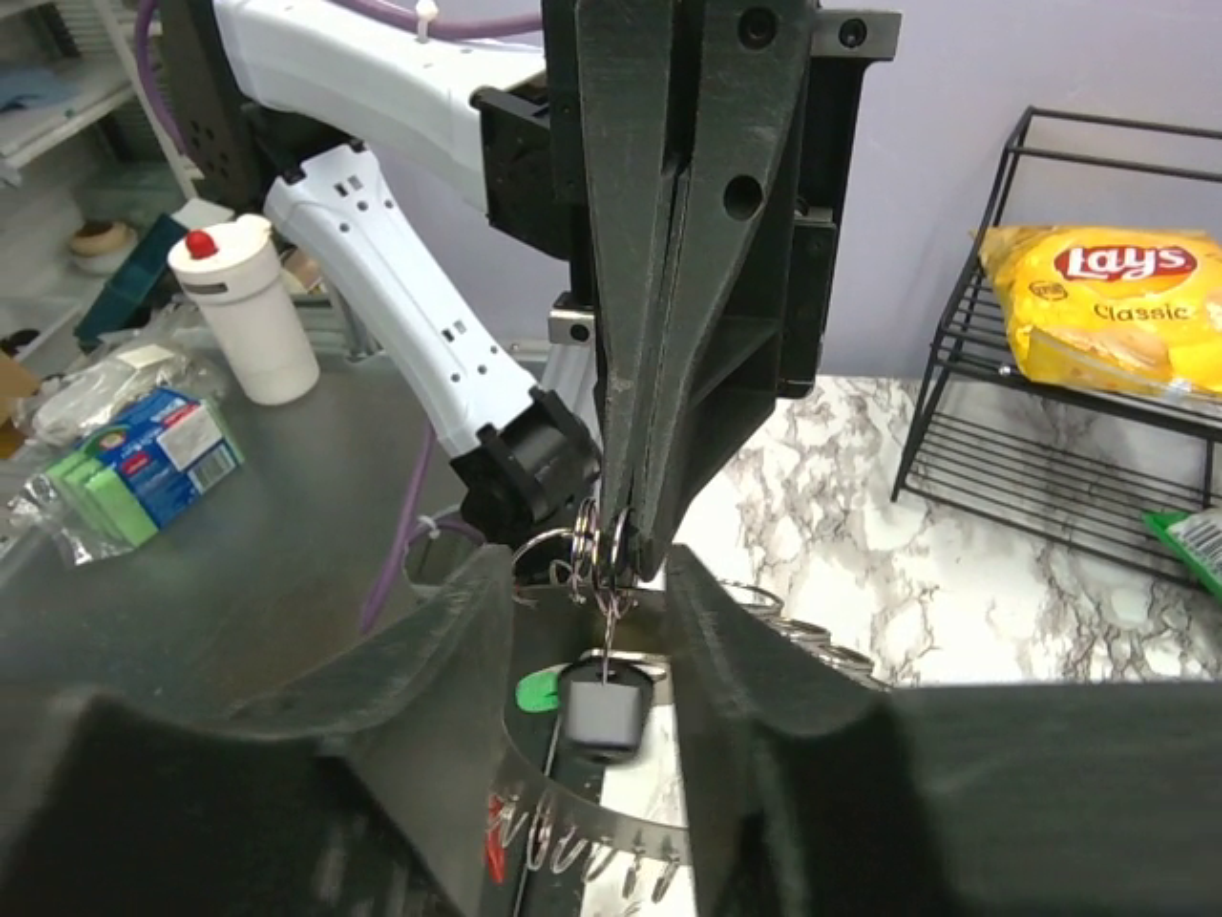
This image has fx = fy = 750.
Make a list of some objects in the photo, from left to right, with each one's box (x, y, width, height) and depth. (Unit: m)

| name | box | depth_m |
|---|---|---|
| blue green sponge package | [46, 388, 196, 168] | 0.600 |
| white plastic bottle | [168, 216, 151, 189] | 0.644 |
| black wire rack | [892, 107, 330, 476] | 0.592 |
| yellow chip bag | [980, 225, 242, 170] | 0.485 |

